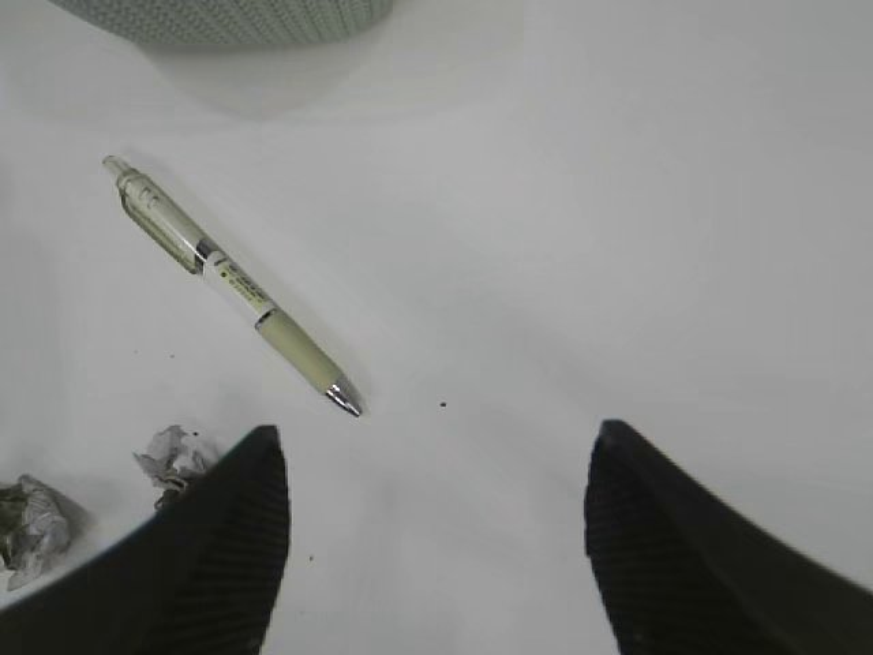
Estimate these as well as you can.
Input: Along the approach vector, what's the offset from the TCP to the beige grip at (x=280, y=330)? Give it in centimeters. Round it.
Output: 14
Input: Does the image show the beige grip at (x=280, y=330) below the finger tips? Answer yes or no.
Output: no
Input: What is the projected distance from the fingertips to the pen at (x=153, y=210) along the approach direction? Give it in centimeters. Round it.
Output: 17
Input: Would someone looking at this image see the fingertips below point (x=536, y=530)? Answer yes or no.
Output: no
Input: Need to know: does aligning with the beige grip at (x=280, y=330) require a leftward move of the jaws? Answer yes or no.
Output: yes
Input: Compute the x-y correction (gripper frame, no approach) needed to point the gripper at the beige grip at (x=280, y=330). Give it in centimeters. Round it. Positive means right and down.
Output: -6, 5
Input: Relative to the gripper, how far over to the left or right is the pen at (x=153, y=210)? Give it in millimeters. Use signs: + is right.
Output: -109
